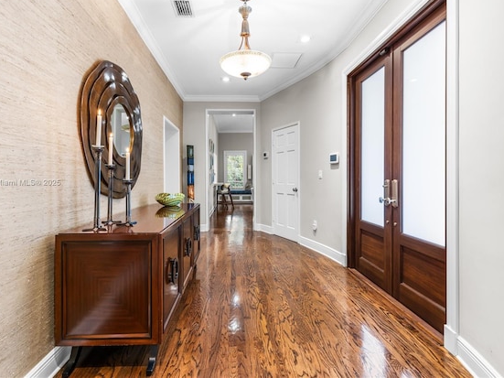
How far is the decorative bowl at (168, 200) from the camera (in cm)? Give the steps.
Endpoints: (155, 199), (184, 200)
Actual size ≈ 29.7 cm
Size in pixels = sqrt((184 - 155)^2 + (200 - 199)^2) = 29 px
Focal length ≈ 260 px
Distance = focal length * actual size / size in pixels = 260 * 29.7 / 29 = 266.3 cm
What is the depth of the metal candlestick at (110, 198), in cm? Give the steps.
Endpoints: (107, 164), (114, 224)
Actual size ≈ 36.0 cm
Size in pixels = sqrt((114 - 107)^2 + (224 - 164)^2) = 60 px
Distance = focal length * actual size / size in pixels = 260 * 36.0 / 60 = 156.0 cm
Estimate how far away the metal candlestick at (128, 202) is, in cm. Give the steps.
Endpoints: (129, 179), (130, 226)
Actual size ≈ 29.5 cm
Size in pixels = sqrt((130 - 129)^2 + (226 - 179)^2) = 47 px
Distance = focal length * actual size / size in pixels = 260 * 29.5 / 47 = 163.2 cm
